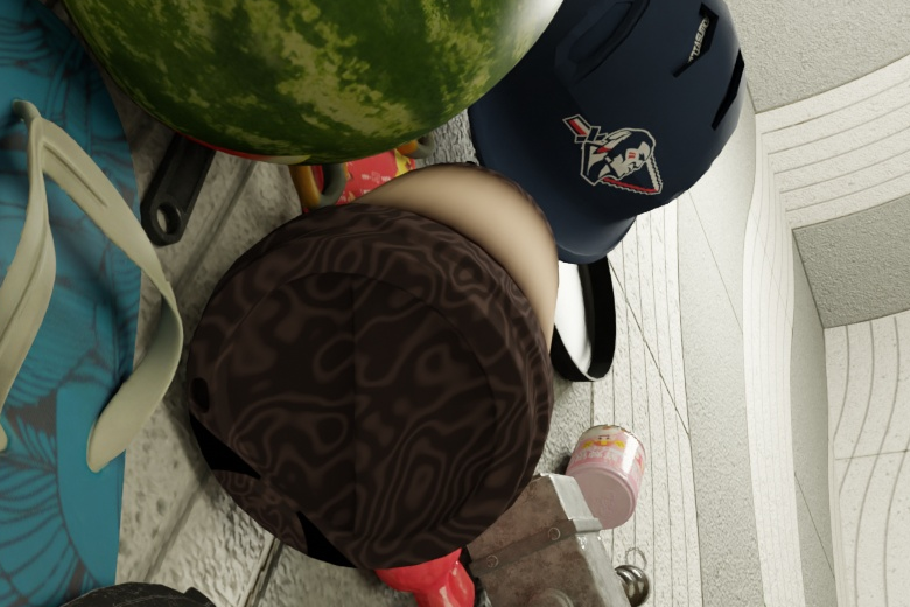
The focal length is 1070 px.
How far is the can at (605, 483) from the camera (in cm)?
95.7
